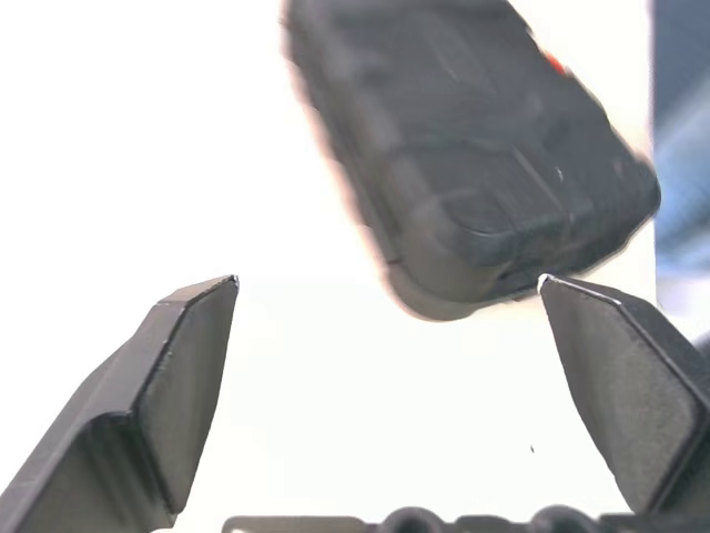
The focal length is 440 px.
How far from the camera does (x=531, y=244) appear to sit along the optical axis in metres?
0.177

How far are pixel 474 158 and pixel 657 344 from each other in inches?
5.35

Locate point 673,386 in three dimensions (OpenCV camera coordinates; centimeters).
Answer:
(4.5, 1.7, 6.1)

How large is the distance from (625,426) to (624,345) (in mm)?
13

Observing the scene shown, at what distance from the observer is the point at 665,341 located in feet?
0.219

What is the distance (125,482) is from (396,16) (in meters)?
0.252

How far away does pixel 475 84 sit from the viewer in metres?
0.218

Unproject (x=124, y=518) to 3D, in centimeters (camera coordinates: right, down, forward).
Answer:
(-3.3, 3.6, 6.1)

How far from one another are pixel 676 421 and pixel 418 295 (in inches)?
5.32

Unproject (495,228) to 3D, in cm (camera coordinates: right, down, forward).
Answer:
(5.4, -1.5, 16.9)

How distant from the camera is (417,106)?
0.203m

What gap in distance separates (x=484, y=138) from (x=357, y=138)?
5.8 cm

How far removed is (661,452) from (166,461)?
74mm

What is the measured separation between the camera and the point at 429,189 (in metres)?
0.177

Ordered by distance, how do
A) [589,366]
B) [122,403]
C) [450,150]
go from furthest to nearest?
[450,150] > [589,366] > [122,403]

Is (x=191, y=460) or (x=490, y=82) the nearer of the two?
(x=191, y=460)

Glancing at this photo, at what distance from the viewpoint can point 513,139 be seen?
0.200 m

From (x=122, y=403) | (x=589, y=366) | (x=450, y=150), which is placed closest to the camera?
(x=122, y=403)

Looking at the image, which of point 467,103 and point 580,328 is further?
point 467,103

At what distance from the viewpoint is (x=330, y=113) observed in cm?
23.0

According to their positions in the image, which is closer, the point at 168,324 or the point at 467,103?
the point at 168,324

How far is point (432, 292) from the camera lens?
188 mm

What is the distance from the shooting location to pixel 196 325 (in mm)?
77
